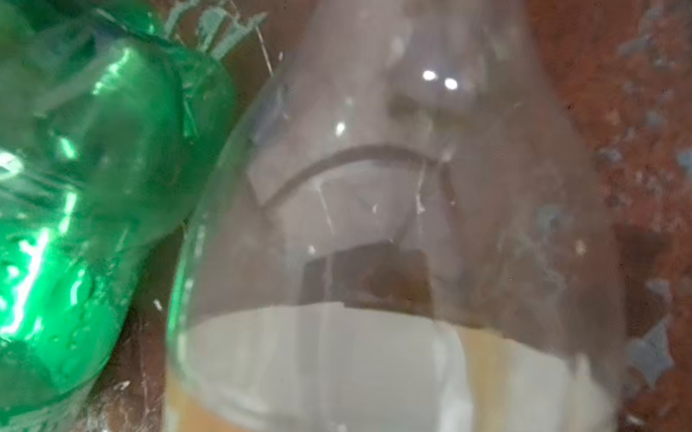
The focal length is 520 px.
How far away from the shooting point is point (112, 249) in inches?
4.07

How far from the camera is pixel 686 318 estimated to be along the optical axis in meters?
0.09

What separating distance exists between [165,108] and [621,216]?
3.32 inches

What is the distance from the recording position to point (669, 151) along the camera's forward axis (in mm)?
90

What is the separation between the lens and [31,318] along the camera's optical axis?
10.1cm

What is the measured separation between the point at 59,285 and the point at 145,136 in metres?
0.03

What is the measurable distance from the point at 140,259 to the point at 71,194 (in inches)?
0.91

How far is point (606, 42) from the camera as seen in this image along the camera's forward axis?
0.309 feet

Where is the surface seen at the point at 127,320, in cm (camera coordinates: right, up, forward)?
(-5.7, -2.6, 14.1)

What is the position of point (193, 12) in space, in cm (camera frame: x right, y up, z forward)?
(-3.8, 4.8, 13.2)

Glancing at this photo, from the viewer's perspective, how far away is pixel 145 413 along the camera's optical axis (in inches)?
5.47

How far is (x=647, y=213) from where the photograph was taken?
0.09 meters

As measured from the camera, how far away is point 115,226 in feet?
0.33

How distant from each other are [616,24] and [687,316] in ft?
0.17

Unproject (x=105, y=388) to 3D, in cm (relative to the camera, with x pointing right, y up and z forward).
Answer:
(-6.5, -4.3, 14.4)

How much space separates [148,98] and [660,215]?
9.2 cm

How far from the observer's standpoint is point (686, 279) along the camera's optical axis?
9.0 cm
